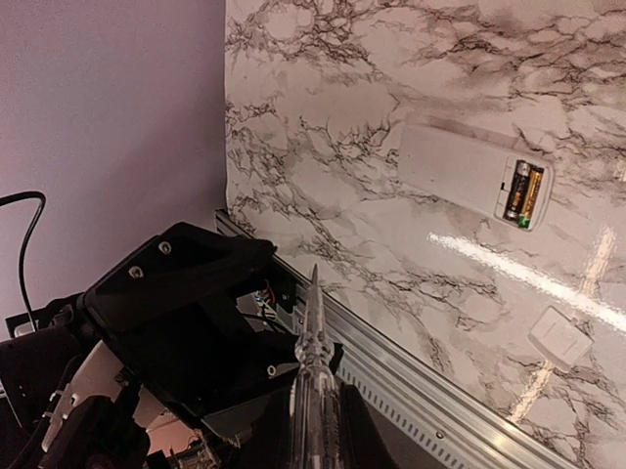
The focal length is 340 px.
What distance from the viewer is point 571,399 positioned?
194 millimetres

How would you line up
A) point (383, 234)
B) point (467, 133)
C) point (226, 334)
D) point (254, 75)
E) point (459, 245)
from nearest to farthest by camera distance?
point (226, 334), point (467, 133), point (459, 245), point (383, 234), point (254, 75)

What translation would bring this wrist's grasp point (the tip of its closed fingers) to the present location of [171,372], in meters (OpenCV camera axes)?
(-0.066, 0.016, 0.050)

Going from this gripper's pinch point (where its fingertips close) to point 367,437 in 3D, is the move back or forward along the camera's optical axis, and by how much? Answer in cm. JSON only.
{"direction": "back", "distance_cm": 2.9}

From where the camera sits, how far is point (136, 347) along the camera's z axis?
134 millimetres

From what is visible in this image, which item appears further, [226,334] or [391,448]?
[391,448]

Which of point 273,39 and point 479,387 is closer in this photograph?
point 479,387

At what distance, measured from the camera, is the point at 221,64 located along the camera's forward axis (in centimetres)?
61.8

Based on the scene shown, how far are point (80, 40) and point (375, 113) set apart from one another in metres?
0.541

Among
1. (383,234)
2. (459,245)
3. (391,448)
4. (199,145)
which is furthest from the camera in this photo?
(199,145)

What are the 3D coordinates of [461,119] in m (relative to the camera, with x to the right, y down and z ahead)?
(0.126, -0.091, 0.242)

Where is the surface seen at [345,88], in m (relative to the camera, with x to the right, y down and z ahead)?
(0.043, -0.154, 0.337)

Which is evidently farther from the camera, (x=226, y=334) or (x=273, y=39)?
(x=273, y=39)

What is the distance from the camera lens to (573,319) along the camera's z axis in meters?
0.192

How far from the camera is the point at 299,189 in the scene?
1.482 ft

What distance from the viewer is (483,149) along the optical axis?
22.4cm

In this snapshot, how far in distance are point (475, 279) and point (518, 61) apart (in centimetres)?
18.1

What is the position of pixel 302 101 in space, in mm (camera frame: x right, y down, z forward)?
(-3, -164, 402)

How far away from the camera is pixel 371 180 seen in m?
0.343

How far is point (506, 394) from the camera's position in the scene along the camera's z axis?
25.0 centimetres

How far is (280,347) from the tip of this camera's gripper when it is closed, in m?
0.071

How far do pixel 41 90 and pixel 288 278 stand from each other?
1.826 feet

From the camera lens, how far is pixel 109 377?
134 millimetres

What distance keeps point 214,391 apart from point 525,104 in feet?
0.887

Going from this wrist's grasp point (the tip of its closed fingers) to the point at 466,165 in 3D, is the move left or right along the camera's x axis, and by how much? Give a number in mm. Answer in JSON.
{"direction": "right", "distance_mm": 122}

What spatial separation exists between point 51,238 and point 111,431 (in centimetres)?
59.8

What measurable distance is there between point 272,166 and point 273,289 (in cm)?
20.0
